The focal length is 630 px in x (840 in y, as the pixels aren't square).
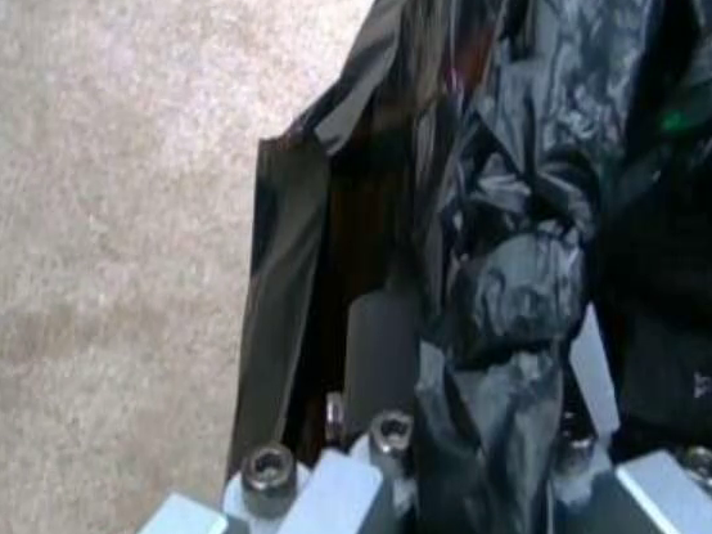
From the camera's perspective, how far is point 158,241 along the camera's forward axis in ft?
1.465

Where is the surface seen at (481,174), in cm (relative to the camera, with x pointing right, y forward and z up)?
(1.9, 9.7, 1.1)

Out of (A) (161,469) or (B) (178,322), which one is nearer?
(A) (161,469)

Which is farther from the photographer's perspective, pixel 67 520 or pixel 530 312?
pixel 67 520

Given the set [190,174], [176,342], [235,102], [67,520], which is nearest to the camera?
[67,520]

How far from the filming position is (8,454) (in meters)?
0.354

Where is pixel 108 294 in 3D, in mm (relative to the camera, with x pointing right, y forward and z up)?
(-162, 416, -13)

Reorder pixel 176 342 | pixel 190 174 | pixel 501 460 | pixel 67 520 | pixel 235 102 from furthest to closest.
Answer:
1. pixel 235 102
2. pixel 190 174
3. pixel 176 342
4. pixel 67 520
5. pixel 501 460

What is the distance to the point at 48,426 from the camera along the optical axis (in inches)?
14.46

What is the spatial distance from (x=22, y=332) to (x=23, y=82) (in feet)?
0.530

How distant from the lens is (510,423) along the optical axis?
0.090 meters

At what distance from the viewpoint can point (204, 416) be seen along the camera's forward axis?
1.309 feet

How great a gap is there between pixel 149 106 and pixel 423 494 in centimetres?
45.8

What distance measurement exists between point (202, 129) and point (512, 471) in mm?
454

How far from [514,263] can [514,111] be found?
18 millimetres

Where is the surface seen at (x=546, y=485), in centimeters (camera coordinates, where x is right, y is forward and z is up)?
(2.8, 9.1, -2.4)

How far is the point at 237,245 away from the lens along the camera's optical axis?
464 mm

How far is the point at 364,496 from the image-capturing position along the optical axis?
8.6 cm

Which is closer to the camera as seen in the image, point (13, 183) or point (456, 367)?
point (456, 367)

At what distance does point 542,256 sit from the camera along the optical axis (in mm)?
93

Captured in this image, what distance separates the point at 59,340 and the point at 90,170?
107 millimetres

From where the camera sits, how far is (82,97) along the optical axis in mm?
484

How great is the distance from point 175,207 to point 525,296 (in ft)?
1.325
